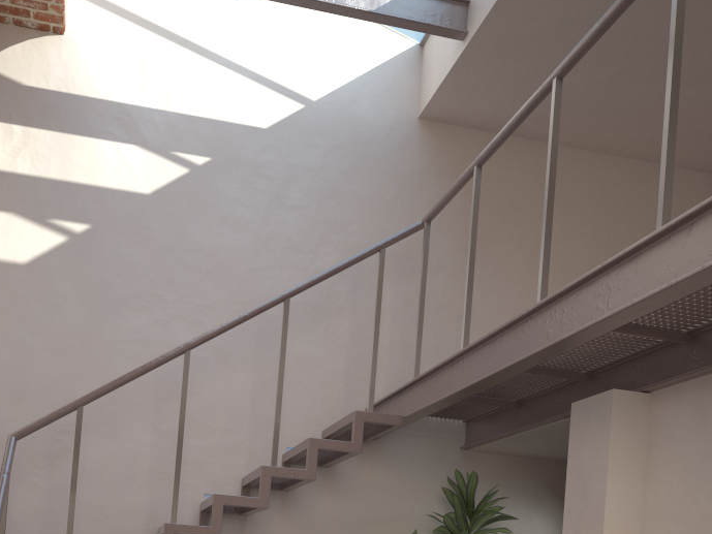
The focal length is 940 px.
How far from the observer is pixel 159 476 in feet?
19.2

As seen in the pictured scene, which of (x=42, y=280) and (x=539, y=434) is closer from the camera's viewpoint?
(x=539, y=434)

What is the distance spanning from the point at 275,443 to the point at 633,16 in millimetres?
3033

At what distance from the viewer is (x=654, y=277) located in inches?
120

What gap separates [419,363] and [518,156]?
2.23 meters

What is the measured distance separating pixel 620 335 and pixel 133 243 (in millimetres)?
3345

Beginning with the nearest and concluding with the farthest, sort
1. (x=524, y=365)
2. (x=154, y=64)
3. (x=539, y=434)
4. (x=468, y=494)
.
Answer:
(x=524, y=365) < (x=539, y=434) < (x=468, y=494) < (x=154, y=64)

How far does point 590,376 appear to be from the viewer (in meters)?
4.83

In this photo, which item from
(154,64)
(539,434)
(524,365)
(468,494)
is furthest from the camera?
(154,64)

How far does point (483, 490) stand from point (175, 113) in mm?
3202

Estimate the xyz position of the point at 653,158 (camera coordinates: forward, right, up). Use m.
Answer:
(7.31, 2.13, 0.73)

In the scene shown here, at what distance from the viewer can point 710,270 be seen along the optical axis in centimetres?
274

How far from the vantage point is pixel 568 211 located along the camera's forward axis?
7098mm

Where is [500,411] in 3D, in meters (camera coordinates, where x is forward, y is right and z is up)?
(5.90, 0.91, -0.88)

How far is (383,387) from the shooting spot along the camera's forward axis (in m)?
6.39

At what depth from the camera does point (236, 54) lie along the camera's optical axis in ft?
22.3

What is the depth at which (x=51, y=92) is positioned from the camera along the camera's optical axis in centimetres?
642

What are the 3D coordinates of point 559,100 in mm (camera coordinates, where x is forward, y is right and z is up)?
(4151, 816, 633)

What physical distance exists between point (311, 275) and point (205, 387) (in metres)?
1.05

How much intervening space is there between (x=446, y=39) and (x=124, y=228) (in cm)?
235

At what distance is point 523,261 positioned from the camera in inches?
272

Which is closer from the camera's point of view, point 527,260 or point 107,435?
point 107,435

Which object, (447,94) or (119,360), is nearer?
(119,360)
